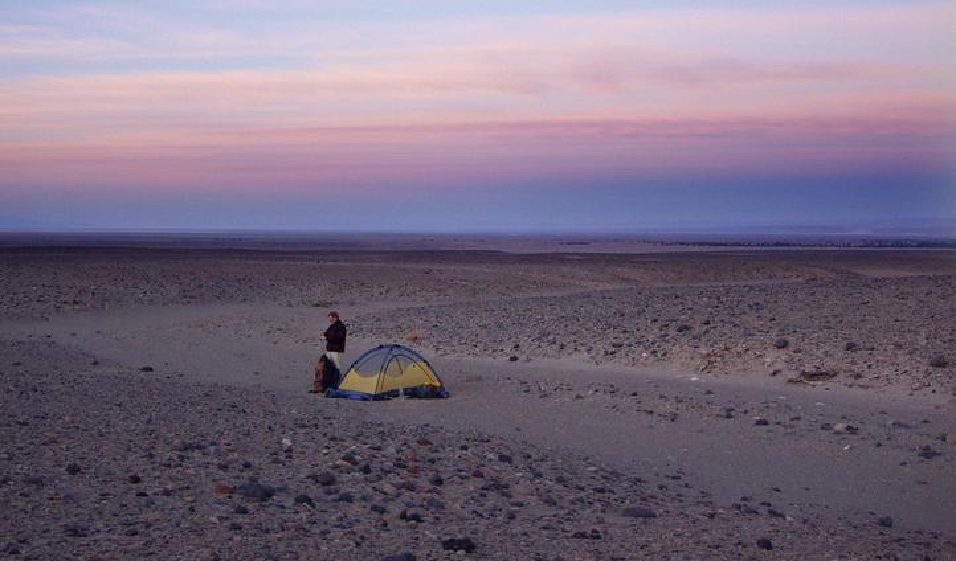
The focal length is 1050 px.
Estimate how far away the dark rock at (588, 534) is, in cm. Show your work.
Opposite edges: (571, 535), (602, 533)
Actual size ≈ 29.0 cm
Size in the image = √((602 − 571)² + (535 − 533)²) = 31 px
Depth = focal length × actual size / size in the image = 1050 × 29.0 / 31 = 982.3 cm
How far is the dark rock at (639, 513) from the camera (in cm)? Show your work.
Opposite edges: (621, 511), (656, 514)
Actual size ≈ 35.7 cm
Size in the image = √((656 − 621)² + (514 − 511)²) = 35 px
Depth = focal length × actual size / size in the image = 1050 × 35.7 / 35 = 1071.0 cm
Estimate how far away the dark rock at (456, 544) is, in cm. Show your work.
Opposite edges: (441, 545), (476, 545)
Actual size ≈ 30.0 cm
Size in the image = 476 − 441 = 35 px
Depth = focal length × actual size / size in the image = 1050 × 30.0 / 35 = 900.0 cm
